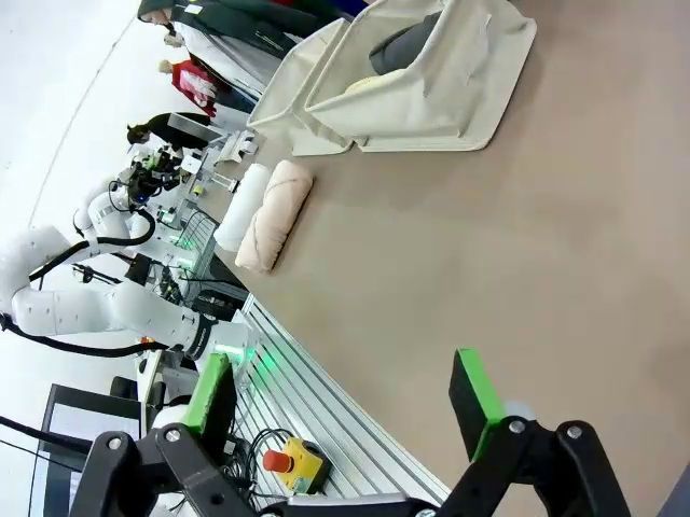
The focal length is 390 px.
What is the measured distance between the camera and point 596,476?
0.067 meters

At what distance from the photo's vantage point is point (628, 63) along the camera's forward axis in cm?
26.9

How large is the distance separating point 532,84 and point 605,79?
3.72 inches

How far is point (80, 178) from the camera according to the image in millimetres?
3543

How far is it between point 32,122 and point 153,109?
150.4 centimetres

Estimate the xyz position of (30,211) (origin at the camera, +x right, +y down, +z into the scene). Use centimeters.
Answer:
(-358.4, -62.5, 329.3)

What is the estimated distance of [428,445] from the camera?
0.319 meters

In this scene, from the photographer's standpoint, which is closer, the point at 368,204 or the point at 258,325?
the point at 368,204

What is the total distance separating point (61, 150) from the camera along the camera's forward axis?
3.344m

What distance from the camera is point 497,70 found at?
1.262 ft

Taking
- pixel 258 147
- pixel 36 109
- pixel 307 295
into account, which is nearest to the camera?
pixel 307 295

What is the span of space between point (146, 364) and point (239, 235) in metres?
1.980

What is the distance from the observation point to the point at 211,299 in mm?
2174

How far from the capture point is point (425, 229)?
43.4cm

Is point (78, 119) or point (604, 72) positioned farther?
point (78, 119)

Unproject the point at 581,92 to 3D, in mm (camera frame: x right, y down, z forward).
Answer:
(238, -177, 311)

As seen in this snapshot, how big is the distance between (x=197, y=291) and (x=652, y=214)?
7.092 feet

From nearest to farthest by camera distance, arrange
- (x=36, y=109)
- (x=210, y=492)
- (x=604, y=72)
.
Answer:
(x=210, y=492)
(x=604, y=72)
(x=36, y=109)

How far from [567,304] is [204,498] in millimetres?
285

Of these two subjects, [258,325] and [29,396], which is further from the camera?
[29,396]

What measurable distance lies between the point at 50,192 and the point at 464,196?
4630 millimetres

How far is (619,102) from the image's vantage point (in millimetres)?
272

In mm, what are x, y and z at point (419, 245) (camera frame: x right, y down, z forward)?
(83, -24, 431)
